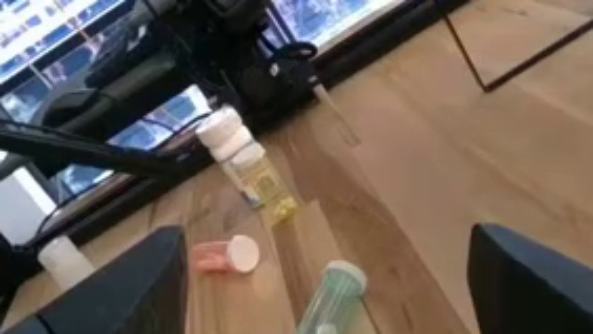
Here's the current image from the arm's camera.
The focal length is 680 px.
<question>Depth comparison between pixel (x=156, y=219) and pixel (x=442, y=257): which is farther?
A. pixel (x=442, y=257) B. pixel (x=156, y=219)</question>
<answer>B. pixel (x=156, y=219)</answer>
<question>pixel (x=247, y=278) further from lens than pixel (x=173, y=322)
A. No B. Yes</question>
<answer>B. Yes</answer>
<question>Which is nearer to us in this shot, pixel (x=390, y=221) or pixel (x=51, y=61)?
A. pixel (x=51, y=61) B. pixel (x=390, y=221)</question>
<answer>B. pixel (x=390, y=221)</answer>
<question>What's the depth to pixel (x=322, y=248)?
A. 31.6 in B. 6.8 in C. 19.0 in D. 11.4 in</question>
<answer>C. 19.0 in</answer>
<question>how far apart pixel (x=322, y=248) and pixel (x=51, y=61)
A. 51.4 in B. 114.3 in C. 76.6 in</question>
<answer>B. 114.3 in</answer>
<question>Roughly how far is pixel (x=390, y=221) from pixel (x=156, y=219) in the actual scene?
A. 8.5 in B. 18.4 in C. 12.5 in D. 5.7 in</question>
<answer>C. 12.5 in</answer>
<question>How far from pixel (x=442, y=257) is pixel (x=173, y=322)?
A. 6.2 in B. 12.9 in</question>
<answer>B. 12.9 in</answer>
